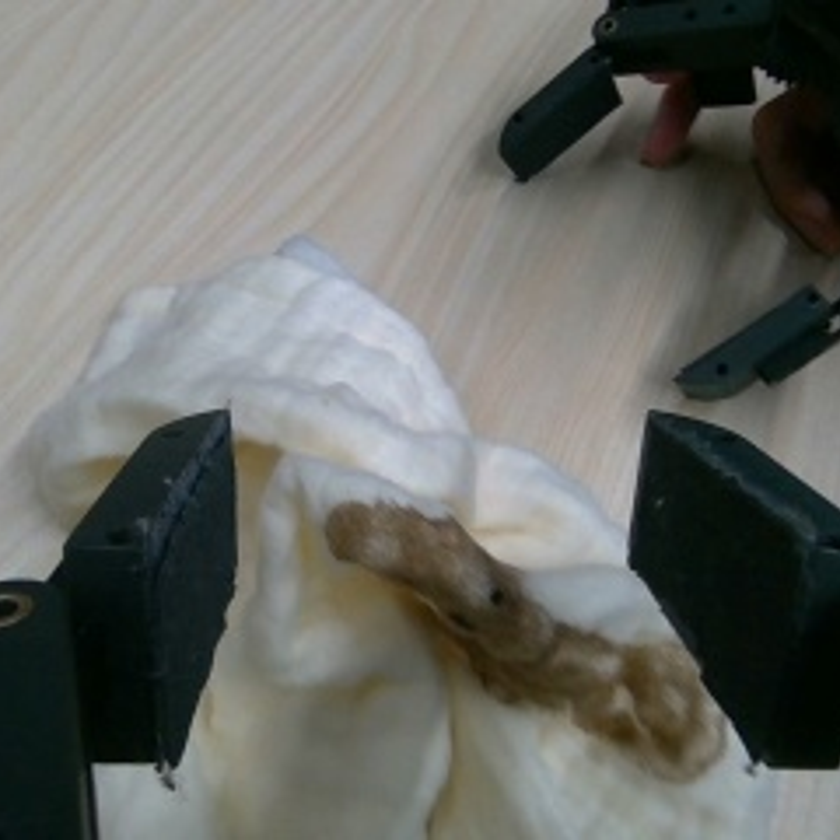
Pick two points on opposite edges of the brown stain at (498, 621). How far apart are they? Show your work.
Actual size: about 7.0 cm
Edge pixels: (327, 526), (722, 745)
Size in the image = sqrt((722 - 327)^2 + (745 - 526)^2) = 452 px
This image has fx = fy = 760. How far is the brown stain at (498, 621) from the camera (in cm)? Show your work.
Depth = focal length * actual size / size in the image = 760 * 7.0 / 452 = 11.8 cm
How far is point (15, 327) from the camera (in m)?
0.20
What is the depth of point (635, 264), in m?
0.24
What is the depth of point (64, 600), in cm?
6.7
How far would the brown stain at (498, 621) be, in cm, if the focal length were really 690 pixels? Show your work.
Depth = focal length * actual size / size in the image = 690 * 7.0 / 452 = 10.7 cm
